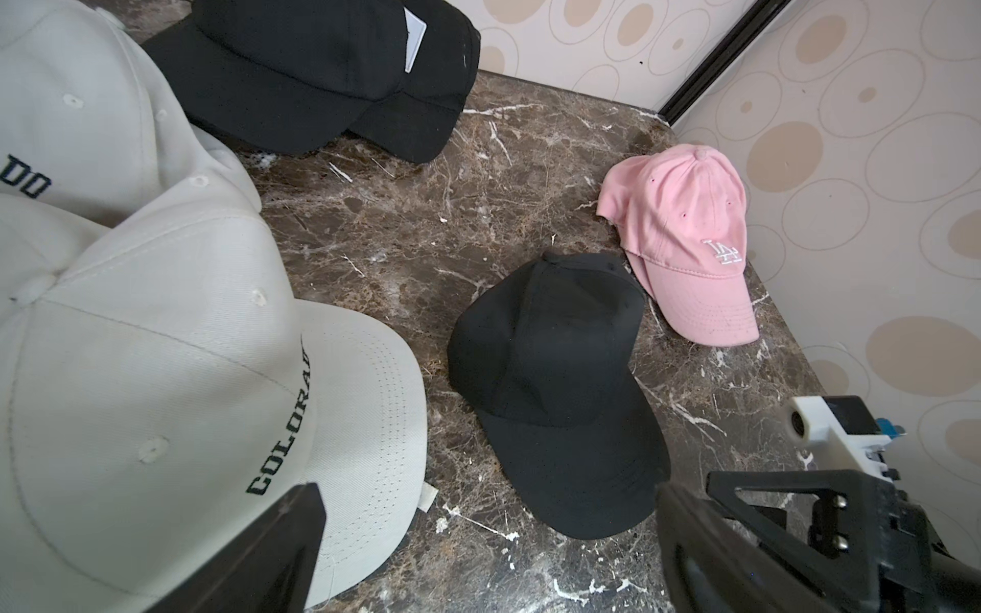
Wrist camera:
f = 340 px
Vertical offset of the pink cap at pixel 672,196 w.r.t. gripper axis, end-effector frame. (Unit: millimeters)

10 up

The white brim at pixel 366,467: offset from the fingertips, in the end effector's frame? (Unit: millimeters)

79 left / 102 down / 94 forward

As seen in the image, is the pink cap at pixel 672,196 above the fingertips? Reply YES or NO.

YES

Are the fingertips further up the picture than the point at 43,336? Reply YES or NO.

NO

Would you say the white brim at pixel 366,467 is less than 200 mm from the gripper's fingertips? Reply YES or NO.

YES

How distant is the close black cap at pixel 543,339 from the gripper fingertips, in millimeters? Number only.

158

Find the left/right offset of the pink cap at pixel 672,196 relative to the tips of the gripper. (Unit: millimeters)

226 right

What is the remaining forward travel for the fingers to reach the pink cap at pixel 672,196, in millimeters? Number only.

364

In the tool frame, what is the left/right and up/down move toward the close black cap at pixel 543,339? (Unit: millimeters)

41 right / 43 down

